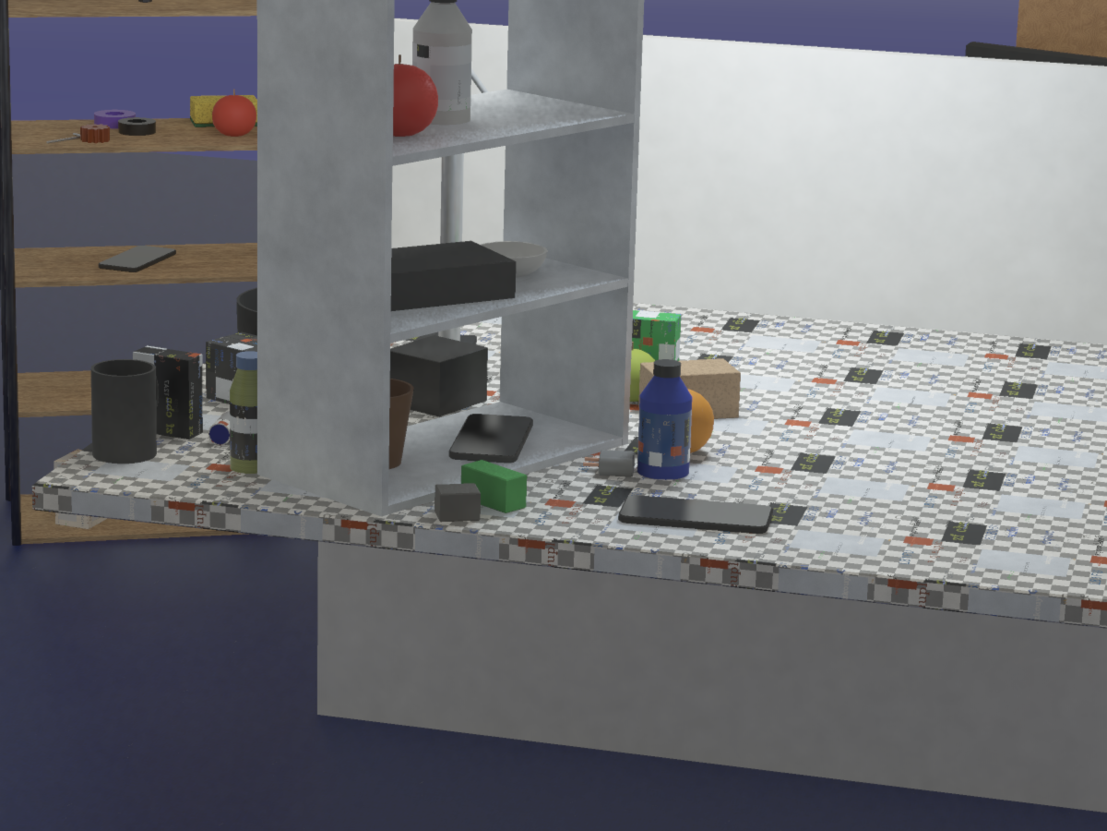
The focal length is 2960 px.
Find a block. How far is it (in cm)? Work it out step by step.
Position in the image: (496, 486)
Endpoints: (461, 475), (526, 497)
Apparent size = √((526 − 461)² + (497 − 475)²) = 69 px
True size ≈ 7.6 cm
Depth = focal length × true size ÷ apparent size = 2960 × 7.6 ÷ 69 = 326.0 cm
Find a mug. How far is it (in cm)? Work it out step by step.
Position in the image: (124, 411)
Endpoints: (124, 359), (124, 463)
Apparent size = 463 − 359 = 104 px
True size ≈ 12.1 cm
Depth = focal length × true size ÷ apparent size = 2960 × 12.1 ÷ 104 = 344.4 cm
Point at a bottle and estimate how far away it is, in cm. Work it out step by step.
Position in the image: (244, 415)
Endpoints: (243, 352), (243, 473)
Apparent size = 473 − 352 = 121 px
True size ≈ 13.3 cm
Depth = focal length × true size ÷ apparent size = 2960 × 13.3 ÷ 121 = 325.4 cm
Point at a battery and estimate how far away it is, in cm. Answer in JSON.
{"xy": [220, 430], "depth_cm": 329.7}
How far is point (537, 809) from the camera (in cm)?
396.4
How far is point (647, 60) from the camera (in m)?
3.88
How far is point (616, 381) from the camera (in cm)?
333.2
